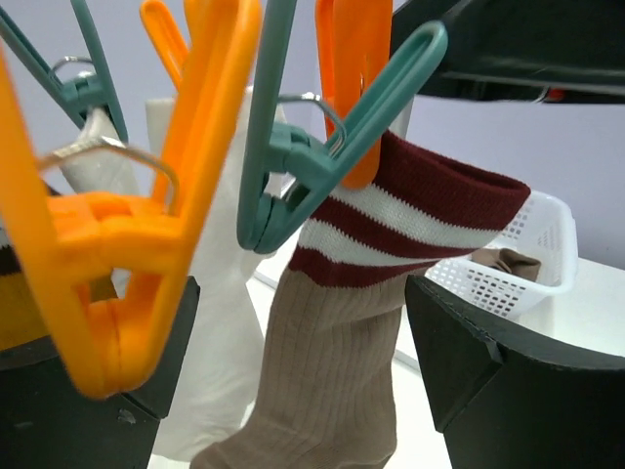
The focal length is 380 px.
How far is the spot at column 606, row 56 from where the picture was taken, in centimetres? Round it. approx. 9 centimetres
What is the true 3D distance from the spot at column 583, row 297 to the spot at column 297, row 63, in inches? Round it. approx. 25 inches
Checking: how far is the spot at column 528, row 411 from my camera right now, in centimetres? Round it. approx. 6 centimetres
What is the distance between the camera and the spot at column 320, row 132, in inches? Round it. approx. 34 inches
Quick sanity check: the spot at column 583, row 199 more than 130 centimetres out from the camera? nope
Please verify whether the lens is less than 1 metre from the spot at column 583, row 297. yep
